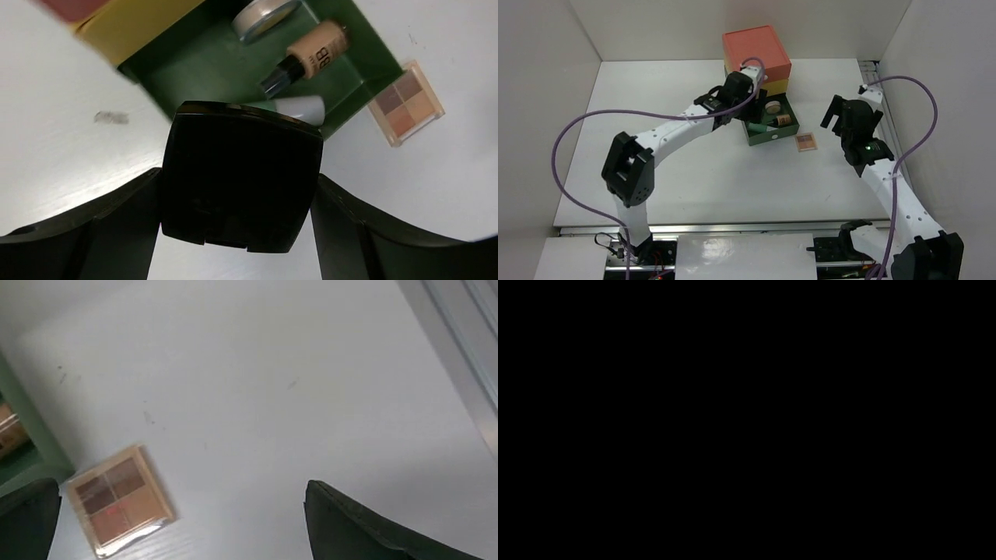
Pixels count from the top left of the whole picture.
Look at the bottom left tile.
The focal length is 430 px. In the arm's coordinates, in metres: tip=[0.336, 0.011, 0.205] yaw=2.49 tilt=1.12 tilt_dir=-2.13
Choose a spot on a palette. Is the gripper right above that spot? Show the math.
Palette: pixel (119, 501)
Spot straight below the gripper: (233, 519)
Error right in the picture ~ -0.089 m
Error up in the picture ~ 0.014 m
Picture right, in the arm's axes = (cos(yaw), sin(yaw)) = (cos(2.49), sin(2.49)) = (-0.795, 0.606)
Picture up, in the arm's axes = (-sin(yaw), cos(yaw)) = (-0.606, -0.795)
Move = error right * picture right + error up * picture up = -0.089 * (-0.795, 0.606) + 0.014 * (-0.606, -0.795) = (0.062, -0.065) m
Target = tip + move = (0.336, 0.011) + (0.062, -0.065) = (0.398, -0.054) m
Distance to move = sqrt(0.062**2 + (-0.065)**2) = 0.090 m
Lined up (within 0.02 m)? 0.090 >= 0.02, so no
